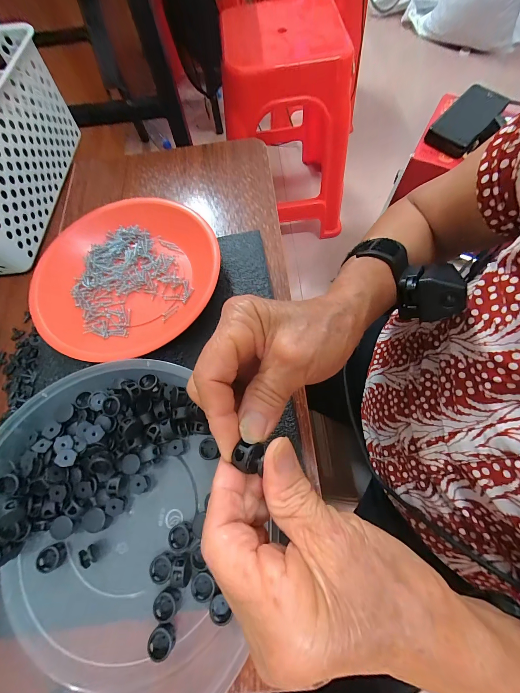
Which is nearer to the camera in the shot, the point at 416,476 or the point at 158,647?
the point at 158,647

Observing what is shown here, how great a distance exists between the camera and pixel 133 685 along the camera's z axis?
183 millimetres

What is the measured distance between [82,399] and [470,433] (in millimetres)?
329

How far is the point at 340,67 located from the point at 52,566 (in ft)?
2.93

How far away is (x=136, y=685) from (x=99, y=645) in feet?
0.12

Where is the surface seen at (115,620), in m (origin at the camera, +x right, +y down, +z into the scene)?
(-0.107, 0.203, 0.200)

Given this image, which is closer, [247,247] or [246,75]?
[247,247]

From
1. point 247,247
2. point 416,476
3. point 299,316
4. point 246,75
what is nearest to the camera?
point 299,316

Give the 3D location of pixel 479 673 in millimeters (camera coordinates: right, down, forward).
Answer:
(85, 126, 104)

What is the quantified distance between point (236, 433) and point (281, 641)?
0.08m

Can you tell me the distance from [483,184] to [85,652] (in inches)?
17.31

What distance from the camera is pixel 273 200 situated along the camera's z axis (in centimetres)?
35.2

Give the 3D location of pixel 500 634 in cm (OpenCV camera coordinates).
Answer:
(10.9, 13.0, 12.2)

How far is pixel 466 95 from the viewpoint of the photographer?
0.46m

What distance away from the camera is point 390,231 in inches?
9.65

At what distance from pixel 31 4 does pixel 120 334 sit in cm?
105.1

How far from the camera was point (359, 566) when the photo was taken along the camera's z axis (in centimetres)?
10.4

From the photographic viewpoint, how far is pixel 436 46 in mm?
1107

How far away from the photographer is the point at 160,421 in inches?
9.21

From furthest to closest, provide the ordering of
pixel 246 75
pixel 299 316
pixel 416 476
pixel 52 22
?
pixel 52 22
pixel 246 75
pixel 416 476
pixel 299 316

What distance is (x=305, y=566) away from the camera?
0.10 metres

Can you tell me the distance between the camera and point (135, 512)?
223 mm

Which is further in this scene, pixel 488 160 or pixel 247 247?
pixel 247 247
